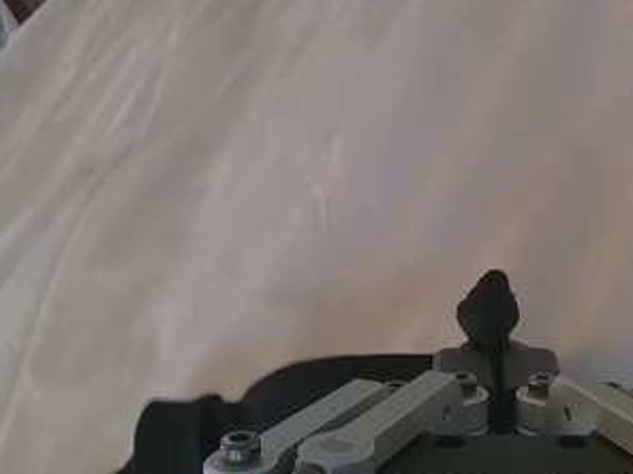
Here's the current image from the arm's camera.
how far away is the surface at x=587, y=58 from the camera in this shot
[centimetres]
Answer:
About 33.5 cm.
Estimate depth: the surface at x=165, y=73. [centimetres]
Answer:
About 66.3 cm.
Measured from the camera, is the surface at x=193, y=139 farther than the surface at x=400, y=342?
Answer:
Yep.
